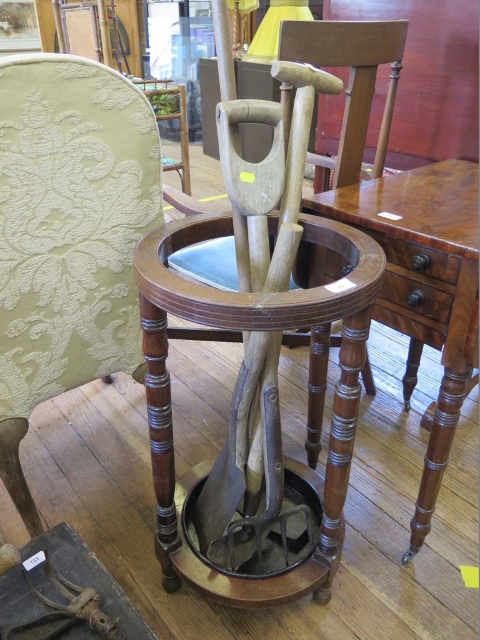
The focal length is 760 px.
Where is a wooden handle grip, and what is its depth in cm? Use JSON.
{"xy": [305, 77], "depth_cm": 128.6}
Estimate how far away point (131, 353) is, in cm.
168.2
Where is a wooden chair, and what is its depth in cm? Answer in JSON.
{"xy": [355, 115], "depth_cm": 180.5}
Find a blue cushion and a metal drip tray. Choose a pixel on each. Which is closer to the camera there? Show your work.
Blue cushion: pixel (212, 264), depth ≈ 188.5 cm
Metal drip tray: pixel (265, 534), depth ≈ 155.6 cm
Comparison: 155.6 < 188.5
Answer: metal drip tray
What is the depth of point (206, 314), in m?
1.194
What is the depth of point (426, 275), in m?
1.416
